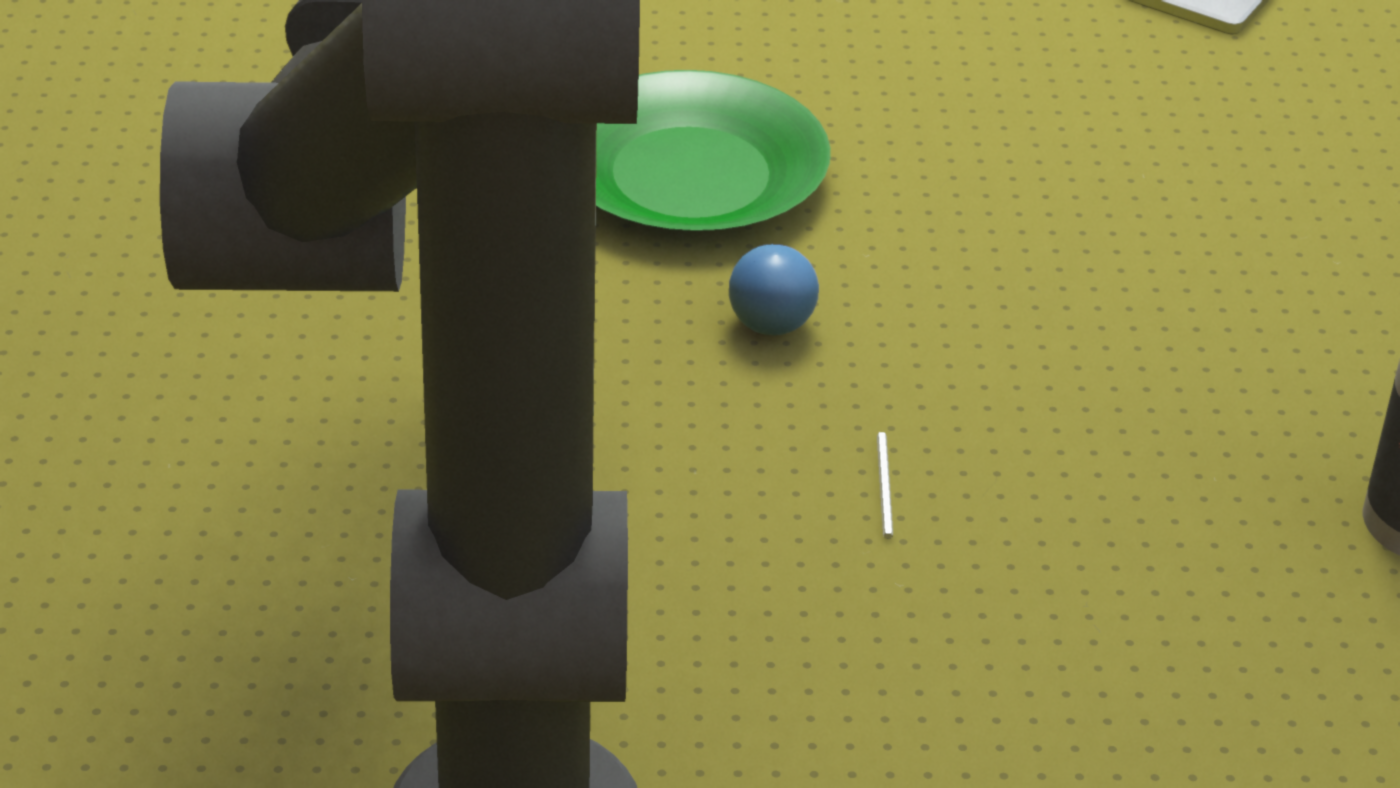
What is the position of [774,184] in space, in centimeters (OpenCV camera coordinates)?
(4.6, -12.9, 174.7)

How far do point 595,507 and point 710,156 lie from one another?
0.605m

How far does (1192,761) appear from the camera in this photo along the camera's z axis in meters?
1.396

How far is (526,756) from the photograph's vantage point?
1.239 metres

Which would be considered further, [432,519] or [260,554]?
[260,554]

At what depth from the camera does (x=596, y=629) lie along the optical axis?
118.1cm

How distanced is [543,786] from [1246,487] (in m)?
0.491

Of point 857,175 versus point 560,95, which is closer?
point 560,95

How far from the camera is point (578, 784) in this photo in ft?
4.182

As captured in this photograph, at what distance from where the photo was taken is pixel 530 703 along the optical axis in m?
1.219

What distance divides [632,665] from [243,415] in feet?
0.947

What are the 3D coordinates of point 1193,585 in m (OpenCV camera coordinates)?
(0.260, 0.101, 1.493)

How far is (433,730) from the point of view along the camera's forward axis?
4.579ft

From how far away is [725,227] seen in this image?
1685mm

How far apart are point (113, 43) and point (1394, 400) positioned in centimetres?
86.9

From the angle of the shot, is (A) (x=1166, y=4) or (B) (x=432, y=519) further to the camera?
(A) (x=1166, y=4)

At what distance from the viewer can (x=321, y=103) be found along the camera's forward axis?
1123 mm
